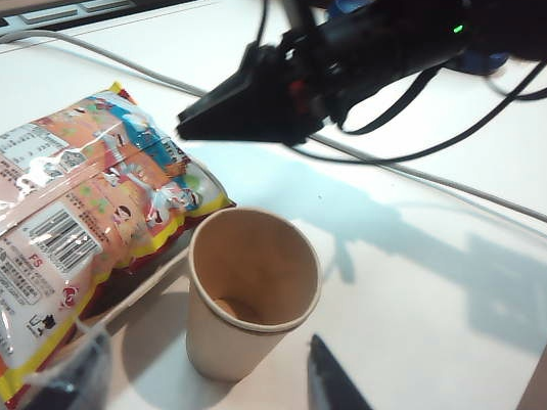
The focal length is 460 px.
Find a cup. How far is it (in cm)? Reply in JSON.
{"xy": [253, 292], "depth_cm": 31.8}
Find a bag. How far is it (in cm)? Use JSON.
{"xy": [50, 227], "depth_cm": 24.5}
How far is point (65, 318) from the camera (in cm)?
23.7
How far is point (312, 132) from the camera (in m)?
0.294
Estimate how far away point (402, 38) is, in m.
0.294
